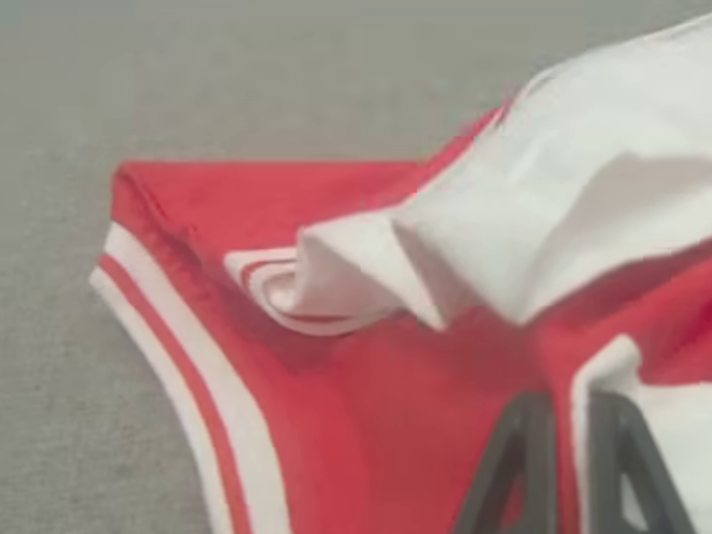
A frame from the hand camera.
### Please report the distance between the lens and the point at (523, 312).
11.5 centimeters

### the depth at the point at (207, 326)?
20.9 centimeters

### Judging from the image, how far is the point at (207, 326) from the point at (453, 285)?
9.3 centimeters

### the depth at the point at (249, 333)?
20.1 centimeters

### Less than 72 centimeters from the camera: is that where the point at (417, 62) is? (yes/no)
yes

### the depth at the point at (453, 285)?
12.9 centimeters

